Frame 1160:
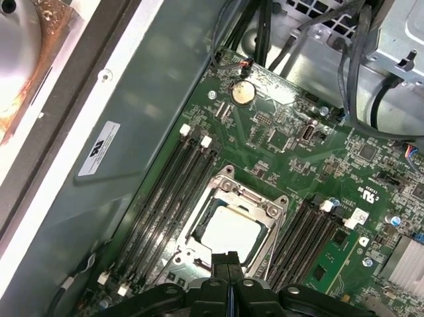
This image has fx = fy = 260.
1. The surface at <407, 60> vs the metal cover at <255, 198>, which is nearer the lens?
surface at <407, 60>
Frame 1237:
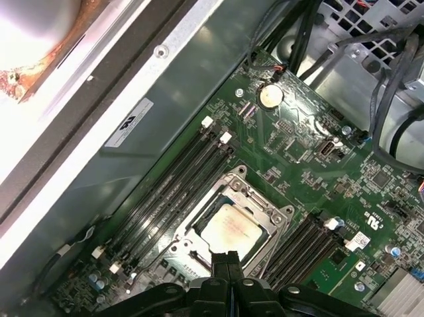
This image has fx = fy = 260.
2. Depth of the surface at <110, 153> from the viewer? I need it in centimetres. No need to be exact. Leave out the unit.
13
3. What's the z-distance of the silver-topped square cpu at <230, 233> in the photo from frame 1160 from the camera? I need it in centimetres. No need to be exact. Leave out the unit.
23
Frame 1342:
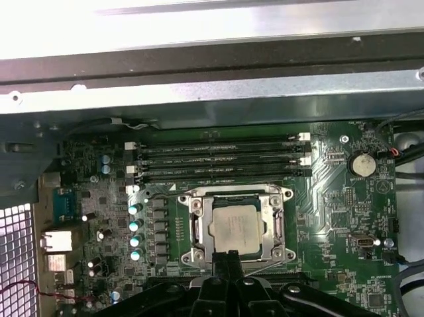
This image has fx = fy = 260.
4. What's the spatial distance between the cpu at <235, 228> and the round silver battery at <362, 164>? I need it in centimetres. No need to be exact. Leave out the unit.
12
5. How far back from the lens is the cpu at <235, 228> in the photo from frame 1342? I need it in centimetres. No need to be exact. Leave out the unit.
23
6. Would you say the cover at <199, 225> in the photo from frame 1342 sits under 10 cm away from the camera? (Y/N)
N
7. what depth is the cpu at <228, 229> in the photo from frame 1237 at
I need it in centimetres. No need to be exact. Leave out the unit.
23
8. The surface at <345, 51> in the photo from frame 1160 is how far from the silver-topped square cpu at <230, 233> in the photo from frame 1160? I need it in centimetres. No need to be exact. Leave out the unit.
17
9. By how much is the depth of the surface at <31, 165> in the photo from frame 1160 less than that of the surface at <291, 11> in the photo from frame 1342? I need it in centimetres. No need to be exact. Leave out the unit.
17
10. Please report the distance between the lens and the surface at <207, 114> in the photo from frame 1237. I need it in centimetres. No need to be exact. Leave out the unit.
24
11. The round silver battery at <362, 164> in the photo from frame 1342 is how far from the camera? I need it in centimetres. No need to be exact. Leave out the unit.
23
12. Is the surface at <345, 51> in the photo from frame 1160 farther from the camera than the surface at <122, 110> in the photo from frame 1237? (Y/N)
Y
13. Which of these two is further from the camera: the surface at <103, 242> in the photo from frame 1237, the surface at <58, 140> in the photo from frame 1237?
surface at <103, 242> in the photo from frame 1237
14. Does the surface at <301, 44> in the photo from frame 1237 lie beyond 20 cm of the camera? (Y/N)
Y
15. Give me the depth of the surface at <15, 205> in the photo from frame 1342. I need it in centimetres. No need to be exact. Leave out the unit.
19
